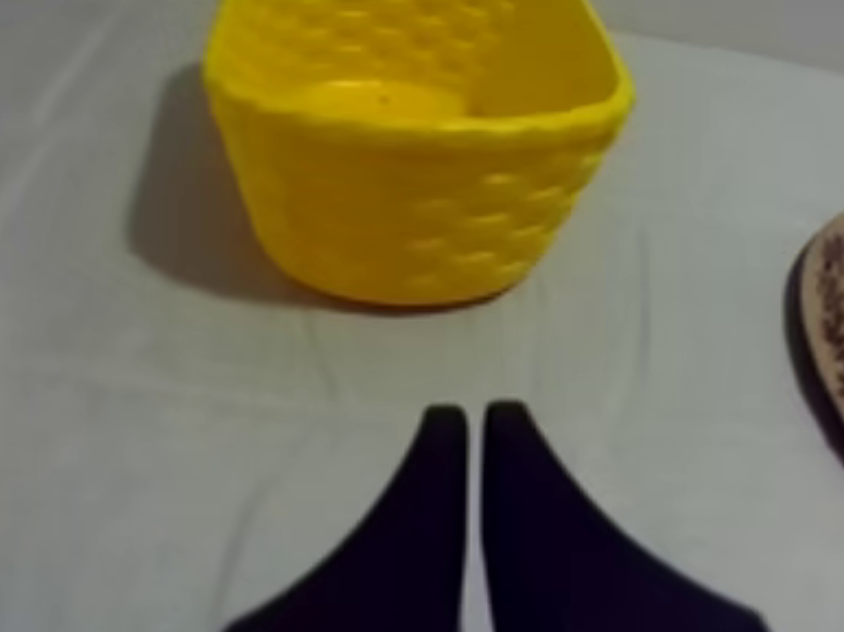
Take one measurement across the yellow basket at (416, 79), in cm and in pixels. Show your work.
Real size ≈ 17.0 cm
Edge pixels: (207, 72), (600, 155)
Size in the image = √((600 - 207)² + (155 - 72)²) = 402 px
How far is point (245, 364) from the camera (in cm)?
36.8
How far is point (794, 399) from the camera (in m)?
0.404
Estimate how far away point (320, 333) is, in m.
0.391
